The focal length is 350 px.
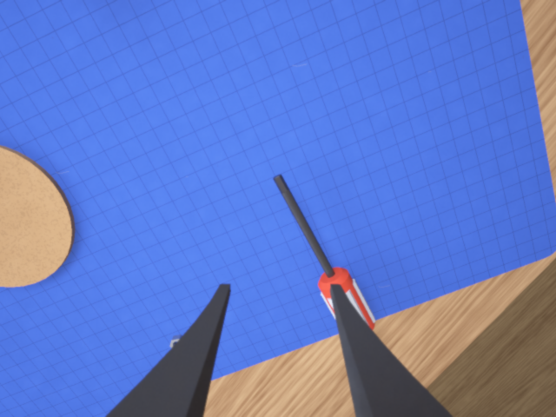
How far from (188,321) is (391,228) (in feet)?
0.505

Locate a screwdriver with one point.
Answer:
(329, 272)

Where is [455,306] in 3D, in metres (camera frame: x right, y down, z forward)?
(0.127, 0.070, 0.249)

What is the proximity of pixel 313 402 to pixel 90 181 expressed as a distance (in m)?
0.227

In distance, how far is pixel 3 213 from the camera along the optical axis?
22.0cm

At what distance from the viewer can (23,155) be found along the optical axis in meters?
0.211

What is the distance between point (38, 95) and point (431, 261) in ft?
0.852

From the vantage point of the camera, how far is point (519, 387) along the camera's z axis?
1483 mm

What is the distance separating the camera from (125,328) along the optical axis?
25.2 centimetres

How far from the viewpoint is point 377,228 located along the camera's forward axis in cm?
22.9

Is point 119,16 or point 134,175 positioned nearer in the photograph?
point 119,16

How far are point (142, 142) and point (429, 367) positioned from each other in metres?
0.258

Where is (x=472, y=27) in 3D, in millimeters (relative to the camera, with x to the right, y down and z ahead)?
(107, -99, 191)

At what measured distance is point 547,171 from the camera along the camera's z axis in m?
0.217

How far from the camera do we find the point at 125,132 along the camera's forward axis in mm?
209

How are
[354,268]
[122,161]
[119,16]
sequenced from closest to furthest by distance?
[119,16] → [122,161] → [354,268]

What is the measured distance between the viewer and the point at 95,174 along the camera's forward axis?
217 mm

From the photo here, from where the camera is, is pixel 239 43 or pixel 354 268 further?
pixel 354 268
